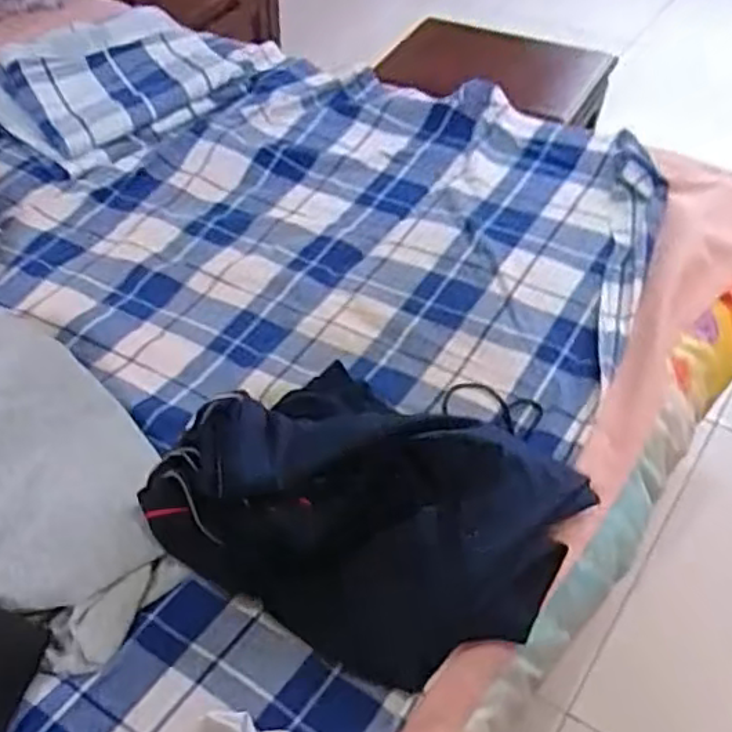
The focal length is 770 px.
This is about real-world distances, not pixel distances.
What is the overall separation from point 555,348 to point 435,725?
0.385 meters

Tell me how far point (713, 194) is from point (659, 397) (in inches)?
12.01

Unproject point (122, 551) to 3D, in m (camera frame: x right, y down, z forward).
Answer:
(-0.197, 0.149, 0.592)

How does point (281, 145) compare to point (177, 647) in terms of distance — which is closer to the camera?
point (177, 647)

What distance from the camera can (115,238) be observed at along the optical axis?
915 mm

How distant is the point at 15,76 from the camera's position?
108.4 centimetres

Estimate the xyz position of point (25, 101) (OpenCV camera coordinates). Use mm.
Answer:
(-468, -354, 1084)

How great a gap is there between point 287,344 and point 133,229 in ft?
0.885

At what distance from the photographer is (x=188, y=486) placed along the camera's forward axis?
587mm

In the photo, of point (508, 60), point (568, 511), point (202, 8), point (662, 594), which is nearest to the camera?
point (568, 511)

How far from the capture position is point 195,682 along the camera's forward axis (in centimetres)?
52.8

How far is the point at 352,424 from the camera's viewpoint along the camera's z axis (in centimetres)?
62.5

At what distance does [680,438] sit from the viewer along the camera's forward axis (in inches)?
29.27

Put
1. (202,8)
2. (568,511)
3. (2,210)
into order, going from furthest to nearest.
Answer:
(202,8), (2,210), (568,511)

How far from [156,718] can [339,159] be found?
2.353 feet

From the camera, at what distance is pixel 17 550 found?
1.914ft

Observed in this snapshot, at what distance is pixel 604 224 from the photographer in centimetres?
90.3

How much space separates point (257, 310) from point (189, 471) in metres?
0.277

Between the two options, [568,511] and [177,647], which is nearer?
[177,647]

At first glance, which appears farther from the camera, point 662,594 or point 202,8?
point 202,8

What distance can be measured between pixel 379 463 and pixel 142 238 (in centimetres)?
47.1

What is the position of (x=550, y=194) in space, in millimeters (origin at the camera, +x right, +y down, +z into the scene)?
(201, -185, 948)

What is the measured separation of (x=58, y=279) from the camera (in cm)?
86.5
